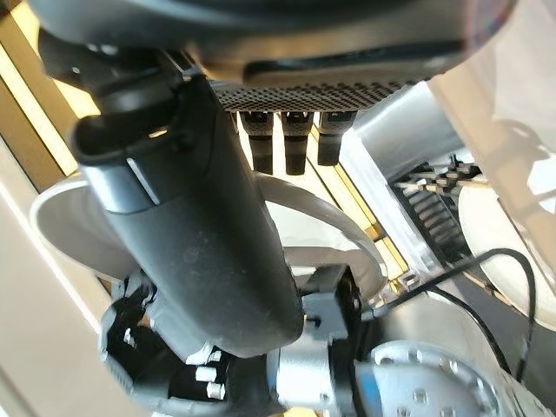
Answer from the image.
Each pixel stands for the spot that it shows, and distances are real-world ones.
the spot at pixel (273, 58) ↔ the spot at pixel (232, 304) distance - 5.7 cm
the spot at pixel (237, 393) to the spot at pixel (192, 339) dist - 4.2 cm
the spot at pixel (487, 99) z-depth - 14.1 cm
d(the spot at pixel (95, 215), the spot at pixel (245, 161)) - 11.7 cm
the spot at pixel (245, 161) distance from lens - 6.2 cm
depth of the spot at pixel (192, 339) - 16.7 cm
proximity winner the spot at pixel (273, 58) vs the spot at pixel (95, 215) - The spot at pixel (273, 58)
